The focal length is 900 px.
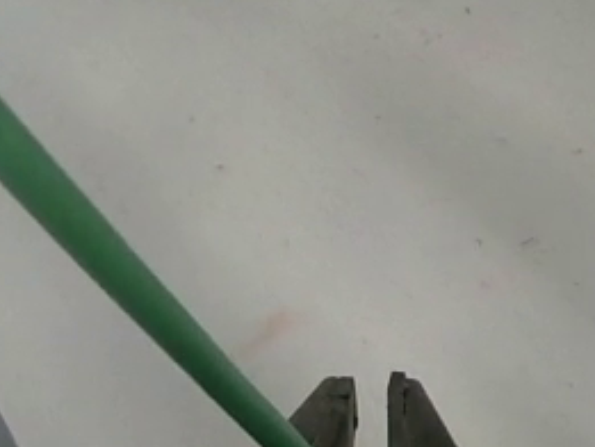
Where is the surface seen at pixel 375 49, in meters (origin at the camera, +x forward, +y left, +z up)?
(0.412, -0.036, 0.078)

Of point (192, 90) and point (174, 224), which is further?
point (192, 90)

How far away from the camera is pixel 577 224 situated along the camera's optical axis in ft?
1.087

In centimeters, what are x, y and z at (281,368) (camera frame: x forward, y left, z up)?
(34.1, 0.6, -5.5)

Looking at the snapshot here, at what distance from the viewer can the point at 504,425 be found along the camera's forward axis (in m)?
0.299

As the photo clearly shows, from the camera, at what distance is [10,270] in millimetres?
412

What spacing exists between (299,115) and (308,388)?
13.2cm

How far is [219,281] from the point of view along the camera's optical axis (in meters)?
0.372

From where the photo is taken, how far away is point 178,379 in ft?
1.159

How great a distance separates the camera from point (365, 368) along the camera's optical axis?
329mm

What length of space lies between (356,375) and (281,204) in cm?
8.8

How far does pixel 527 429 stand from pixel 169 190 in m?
0.193

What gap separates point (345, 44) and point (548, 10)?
9.3 centimetres

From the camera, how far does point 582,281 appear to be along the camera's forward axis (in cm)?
31.8

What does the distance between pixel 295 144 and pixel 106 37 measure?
0.137 metres

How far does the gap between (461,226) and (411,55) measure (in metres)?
0.095

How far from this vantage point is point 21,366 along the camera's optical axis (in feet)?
1.255

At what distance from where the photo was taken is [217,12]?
0.459 meters

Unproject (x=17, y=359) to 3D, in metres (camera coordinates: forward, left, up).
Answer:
(0.385, 0.116, -0.057)
